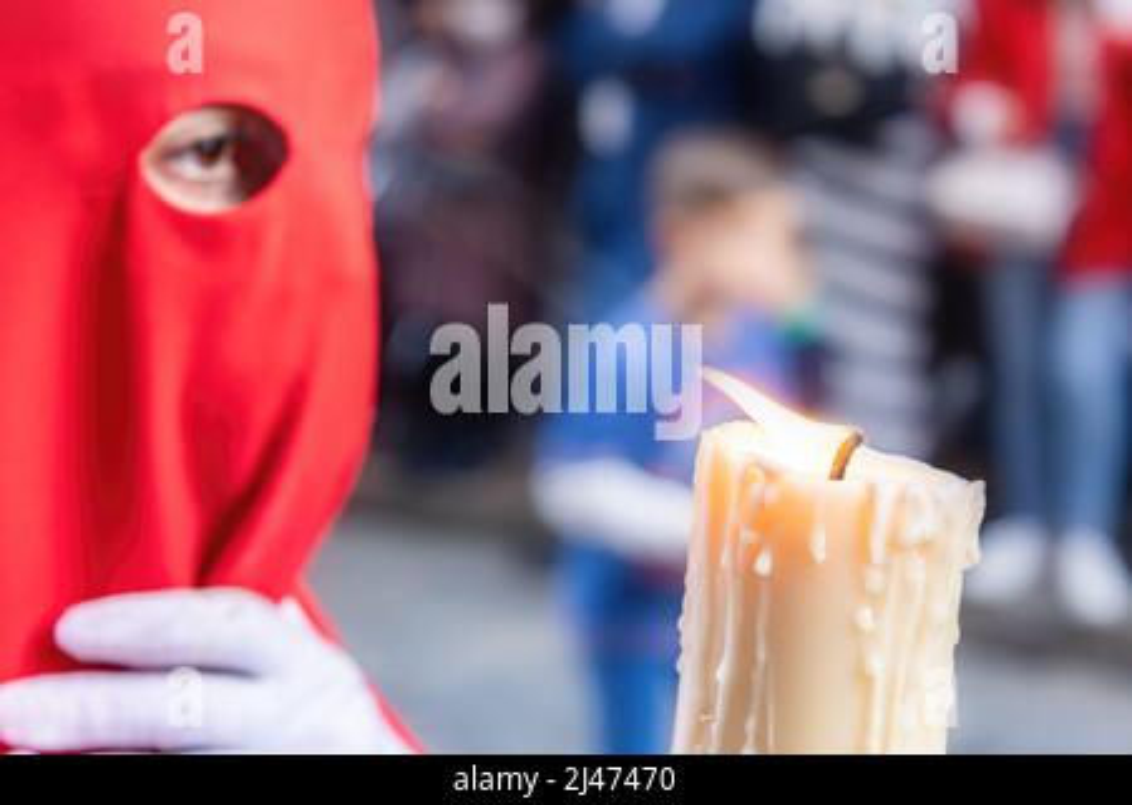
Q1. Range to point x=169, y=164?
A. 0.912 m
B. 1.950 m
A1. A

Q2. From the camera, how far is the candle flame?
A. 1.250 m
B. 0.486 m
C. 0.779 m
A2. C

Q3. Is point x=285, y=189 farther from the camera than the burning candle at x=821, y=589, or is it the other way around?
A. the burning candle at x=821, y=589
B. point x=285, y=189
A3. B

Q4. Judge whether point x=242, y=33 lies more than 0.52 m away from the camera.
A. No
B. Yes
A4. B

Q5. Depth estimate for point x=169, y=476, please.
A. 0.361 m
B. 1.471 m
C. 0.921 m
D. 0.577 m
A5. C

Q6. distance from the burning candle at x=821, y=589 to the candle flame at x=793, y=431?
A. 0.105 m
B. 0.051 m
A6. B

